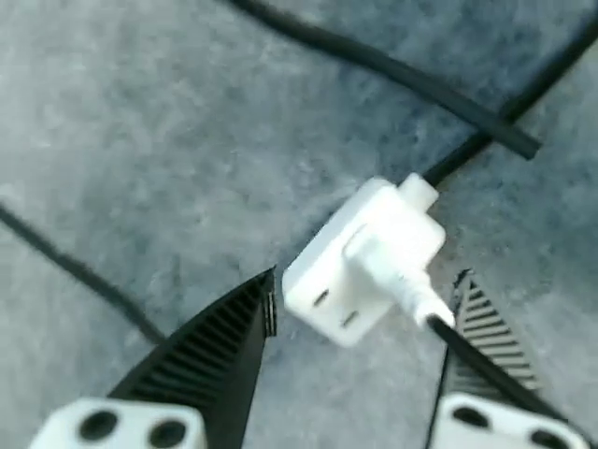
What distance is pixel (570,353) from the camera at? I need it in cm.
15.2

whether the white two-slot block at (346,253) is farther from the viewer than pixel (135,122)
Nope

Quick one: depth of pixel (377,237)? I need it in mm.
137

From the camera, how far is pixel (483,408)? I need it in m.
0.075

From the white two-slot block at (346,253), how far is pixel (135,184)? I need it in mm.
107

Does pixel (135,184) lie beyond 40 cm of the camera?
Nope

